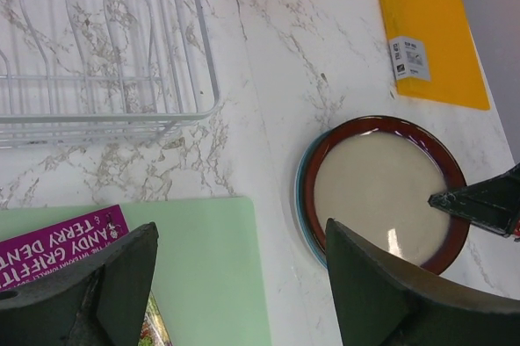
### Need the left-right offset of the watermelon plate at x=300, y=196 wrt the fingertips.
6.5 cm right

### Tell me the sideways offset of the dark-red-rimmed beige plate at x=383, y=191 relative to the end effector.
17.1 cm right

### Right or left: which way to slide the gripper toward the purple book at x=37, y=249?
left

